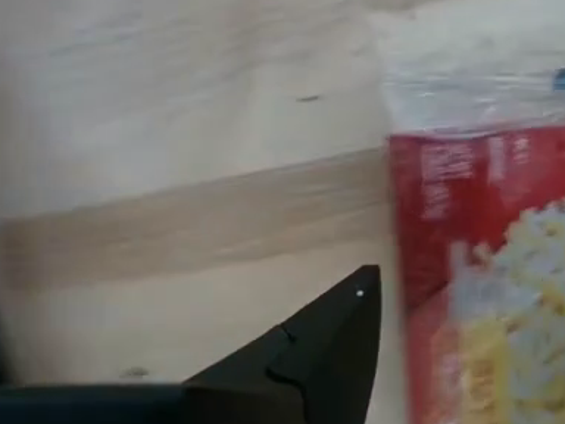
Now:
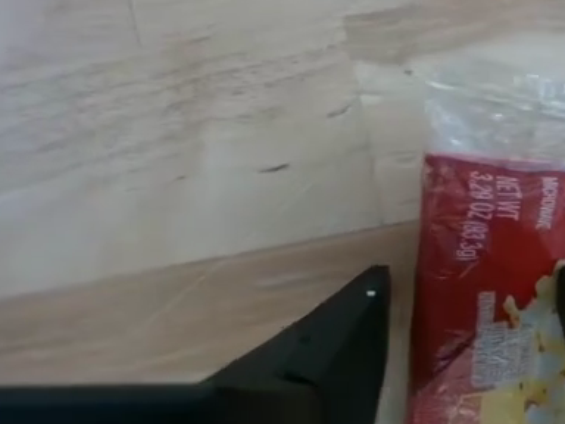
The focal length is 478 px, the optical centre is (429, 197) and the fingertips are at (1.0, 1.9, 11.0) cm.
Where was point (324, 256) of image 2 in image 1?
[354, 169]
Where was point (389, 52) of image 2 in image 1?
[398, 1]
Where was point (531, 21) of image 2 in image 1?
out of view
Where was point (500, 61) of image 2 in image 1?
[491, 6]
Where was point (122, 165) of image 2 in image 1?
[192, 97]
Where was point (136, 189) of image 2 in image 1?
[202, 115]
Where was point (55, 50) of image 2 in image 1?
[143, 9]
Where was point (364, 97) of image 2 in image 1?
[378, 41]
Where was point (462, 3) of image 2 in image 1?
out of view
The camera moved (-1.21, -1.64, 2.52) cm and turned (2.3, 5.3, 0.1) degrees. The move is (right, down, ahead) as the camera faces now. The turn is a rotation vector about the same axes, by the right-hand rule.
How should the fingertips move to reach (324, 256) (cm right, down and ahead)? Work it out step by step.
Match in image 1: (354, 169)
Lens distortion: small
Corrected for the turn = (354, 169) rotated by (-2.3, -5.3, -0.1) degrees = (308, 188)
Parallax in y = 188 − 256 = -68 px
Pixels from centre = 188 − 197 = -9 px
Depth = (focal length × move down − pixels from centre × move ahead) ÷ parallax = (478 × (-1.64) − (-9) × 2.52) ÷ (-68) = (-783.92 − (-22.68)) ÷ (-68) = -761.24 ÷ (-68) = 11.2 cm
Right of the camera = (x − centre x) × depth ÷ focal length = (324 − 429) × 11.2 ÷ 478 = -2.5 cm
Down from the camera = (y − centre y) × depth ÷ focal length = (256 − 197) × 11.2 ÷ 478 = 1.4 cm
From the fingertips = (right, down, depth) − fingertips = (-2.5, 1.4, 11.2) − (1.0, 1.9, 11.0) = (-3.5, -0.5, 0.2) cm
Between the fingers? maybe
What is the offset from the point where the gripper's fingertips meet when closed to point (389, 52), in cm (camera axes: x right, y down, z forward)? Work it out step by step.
Match in image 1: (398, 1)
Lens distortion: small
Corrected for the turn = (398, 1) rotated by (-2.3, -5.3, -0.1) degrees = (354, 21)
Parallax in x = 354 − 389 = -35 px
Pixels from centre = 354 − 429 = -75 px
Depth = (focal length × move right − pixels from centre × move ahead) ÷ parallax = (478 × (-1.21) − (-75) × 2.52) ÷ (-35) = (-578.38 − (-189)) ÷ (-35) = -389.38 ÷ (-35) = 11.1 cm
Right of the camera = (x − centre x) × depth ÷ focal length = (389 − 429) × 11.1 ÷ 478 = -0.9 cm
Down from the camera = (y − centre y) × depth ÷ focal length = (52 − 197) × 11.1 ÷ 478 = -3.4 cm
From the fingertips = (right, down, depth) − fingertips = (-0.9, -3.4, 11.1) − (1.0, 1.9, 11.0) = (-1.9, -5.3, 0.1) cm
Between the fingers? no
